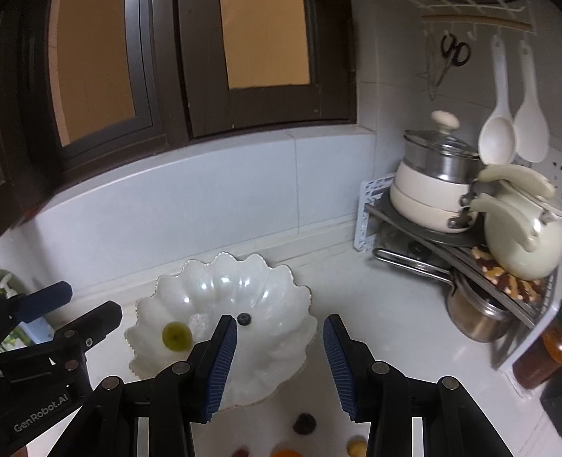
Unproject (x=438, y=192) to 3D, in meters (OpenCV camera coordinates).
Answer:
(0.241, -0.061, 0.322)

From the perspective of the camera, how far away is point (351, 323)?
370 mm

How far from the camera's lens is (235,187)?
0.42 m

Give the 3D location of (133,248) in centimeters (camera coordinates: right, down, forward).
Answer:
(-27.2, 3.2, 39.6)

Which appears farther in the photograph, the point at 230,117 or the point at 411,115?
the point at 411,115

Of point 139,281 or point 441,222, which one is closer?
point 441,222

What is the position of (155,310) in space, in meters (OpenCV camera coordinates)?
(-0.209, 0.131, 0.356)

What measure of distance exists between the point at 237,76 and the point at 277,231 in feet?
1.04

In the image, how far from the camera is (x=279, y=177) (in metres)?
0.44

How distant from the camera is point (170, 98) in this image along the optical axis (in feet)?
1.18

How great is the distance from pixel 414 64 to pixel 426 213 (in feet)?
1.11

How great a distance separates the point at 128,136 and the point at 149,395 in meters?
0.52

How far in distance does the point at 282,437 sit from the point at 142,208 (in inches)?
15.87

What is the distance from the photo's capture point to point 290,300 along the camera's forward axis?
36.6cm

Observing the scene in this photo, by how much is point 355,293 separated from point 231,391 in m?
0.27

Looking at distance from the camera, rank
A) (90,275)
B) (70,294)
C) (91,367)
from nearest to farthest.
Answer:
(70,294) < (91,367) < (90,275)

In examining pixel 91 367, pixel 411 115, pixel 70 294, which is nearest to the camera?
pixel 70 294

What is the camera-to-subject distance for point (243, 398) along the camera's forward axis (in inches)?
9.48

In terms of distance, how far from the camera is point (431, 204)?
33.3cm

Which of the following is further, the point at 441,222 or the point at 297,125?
the point at 297,125

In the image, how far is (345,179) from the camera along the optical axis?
0.49 metres

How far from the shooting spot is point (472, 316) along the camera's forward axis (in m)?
0.29

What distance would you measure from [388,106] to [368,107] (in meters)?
0.04
